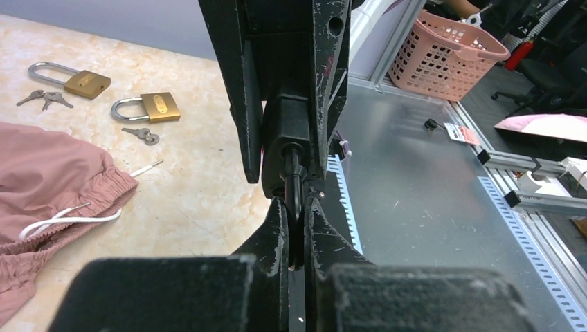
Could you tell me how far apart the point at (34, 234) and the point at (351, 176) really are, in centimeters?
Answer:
Somewhere around 44.8 centimeters.
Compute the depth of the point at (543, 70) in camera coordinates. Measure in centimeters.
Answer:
Somewhere near 315.6 centimeters.
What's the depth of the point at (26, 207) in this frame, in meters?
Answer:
It's about 0.330 meters away.
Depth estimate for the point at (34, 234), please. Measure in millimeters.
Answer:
Approximately 309 millimeters.
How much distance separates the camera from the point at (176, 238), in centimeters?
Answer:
It's about 38.1 centimeters away.
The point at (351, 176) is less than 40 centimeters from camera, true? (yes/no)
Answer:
no
